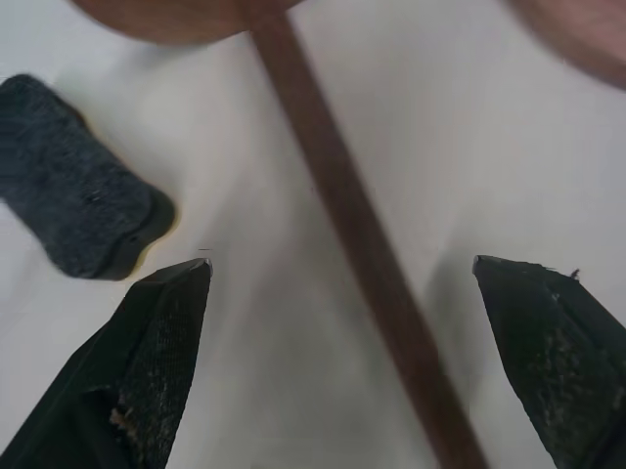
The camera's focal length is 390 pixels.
Which is the closer of the two, the point at (123, 147) or the point at (316, 355)?
point at (316, 355)

distance camera the point at (429, 165)
Answer in meters. Just the number.
0.131

How far does the point at (111, 258) lie from the point of view of this shot? Answer in meters. Just the number.
0.130

how far away is the point at (201, 156) from the camera in this shot
Answer in meters. Just the number.
0.144

How far do you reckon the point at (458, 409) is from the point at (320, 19)? Answer in meters. Just the number.
0.142

